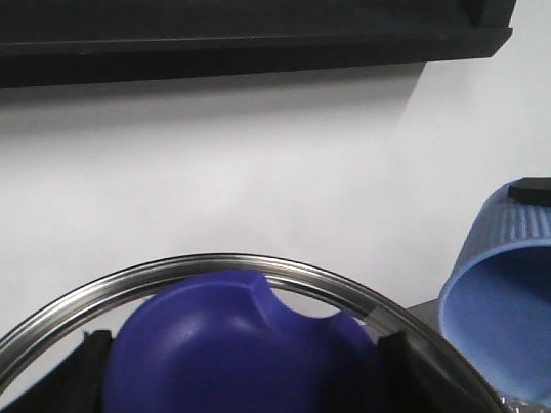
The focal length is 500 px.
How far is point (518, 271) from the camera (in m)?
0.271
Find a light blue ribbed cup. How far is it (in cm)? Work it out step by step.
Pixel: (508, 294)
Endpoints: (507, 186), (507, 394)
Span in the image = 394 − 186 = 208 px
Actual span ≈ 11.0 cm
Depth = focal length × actual span / span in the image = 500 × 11.0 / 208 = 26.4 cm
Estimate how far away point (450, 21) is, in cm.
38.1
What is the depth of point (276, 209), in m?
0.453
